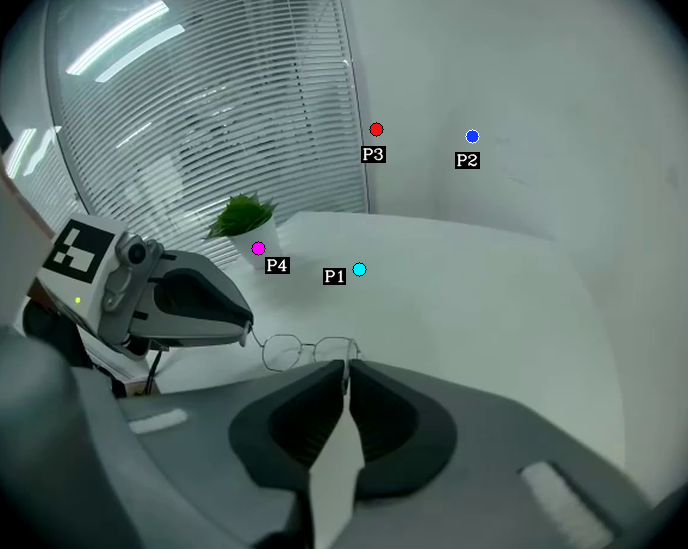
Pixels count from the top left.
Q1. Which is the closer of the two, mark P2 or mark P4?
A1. Mark P4

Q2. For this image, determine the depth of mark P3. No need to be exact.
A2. 53 cm

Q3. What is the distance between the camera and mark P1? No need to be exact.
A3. 34 cm

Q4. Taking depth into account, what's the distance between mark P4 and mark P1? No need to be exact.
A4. 21 cm

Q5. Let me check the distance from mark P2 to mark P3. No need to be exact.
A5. 33 cm

